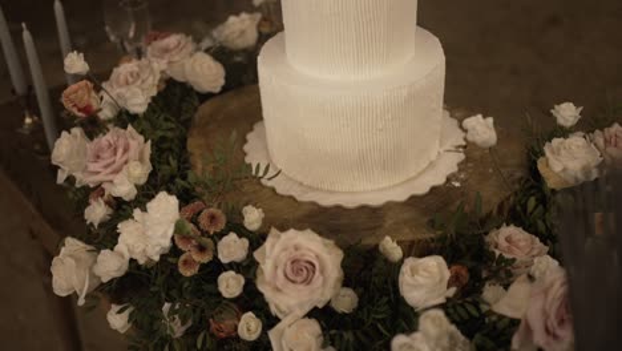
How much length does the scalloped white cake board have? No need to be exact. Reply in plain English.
The object referred to as the scalloped white cake board is roughly 0.3 m long.
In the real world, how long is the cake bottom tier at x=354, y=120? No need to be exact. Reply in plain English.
The span of the cake bottom tier at x=354, y=120 along its longest direction is 0.2 m.
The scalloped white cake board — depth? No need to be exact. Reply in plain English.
Looking through the camera, the scalloped white cake board is about 1.5 m away.
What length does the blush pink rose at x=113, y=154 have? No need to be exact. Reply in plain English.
The span of the blush pink rose at x=113, y=154 along its longest direction is 0.1 m.
